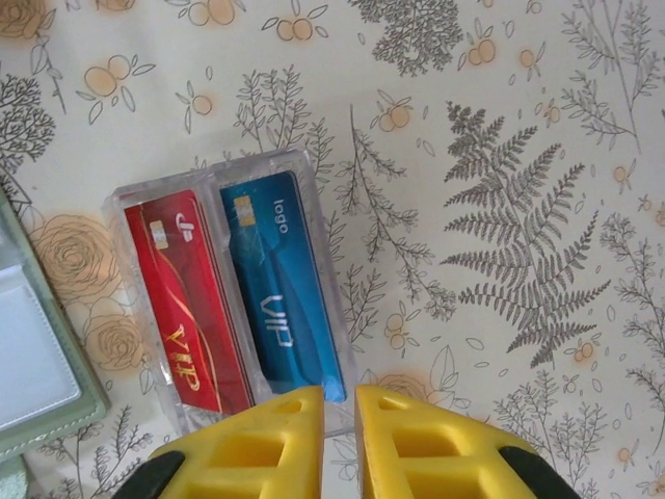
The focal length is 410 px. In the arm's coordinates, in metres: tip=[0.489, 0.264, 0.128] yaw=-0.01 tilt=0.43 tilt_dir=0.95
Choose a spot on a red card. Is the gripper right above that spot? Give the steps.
Red card: at (187, 301)
Spot straight below the gripper: (302, 339)
Gap right in the image ≈ -0.040 m
Gap up in the image ≈ 0.011 m
Image right, in the arm's axes = (cos(yaw), sin(yaw)) = (cos(-0.01), sin(-0.01)) = (1.000, -0.010)
Image up, in the arm's axes = (-sin(yaw), cos(yaw)) = (0.010, 1.000)
Move = gap right * image right + gap up * image up = -0.040 * (1.000, -0.010) + 0.011 * (0.010, 1.000) = (-0.040, 0.011) m
Goal = tip + move = (0.489, 0.264) + (-0.040, 0.011) = (0.449, 0.275) m
Distance to move = sqrt((-0.040)^2 + 0.011^2) = 0.041 m
Lined up (within 0.02 m)? 0.041 >= 0.02, so no
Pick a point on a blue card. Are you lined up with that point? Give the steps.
Blue card: at (281, 291)
Spot straight below the gripper: (302, 339)
Gap right in the image ≈ -0.006 m
Gap up in the image ≈ 0.017 m
Image right, in the arm's axes = (cos(yaw), sin(yaw)) = (cos(-0.01), sin(-0.01)) = (1.000, -0.010)
Image up, in the arm's axes = (-sin(yaw), cos(yaw)) = (0.010, 1.000)
Move = gap right * image right + gap up * image up = -0.006 * (1.000, -0.010) + 0.017 * (0.010, 1.000) = (-0.006, 0.017) m
Goal = tip + move = (0.489, 0.264) + (-0.006, 0.017) = (0.483, 0.281) m
Distance to move = sqrt((-0.006)^2 + 0.017^2) = 0.018 m
Lined up (within 0.02 m)? 0.018 < 0.02, so yes
